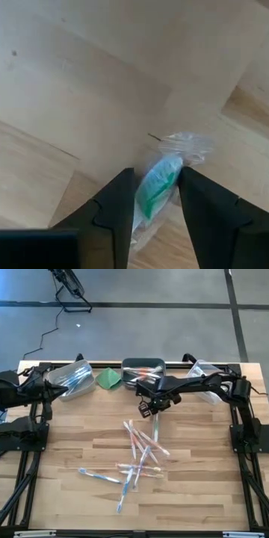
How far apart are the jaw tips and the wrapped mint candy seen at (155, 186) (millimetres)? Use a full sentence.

From the fingertips, the distance to the wrapped mint candy seen at (155, 186) comes to 13 millimetres.

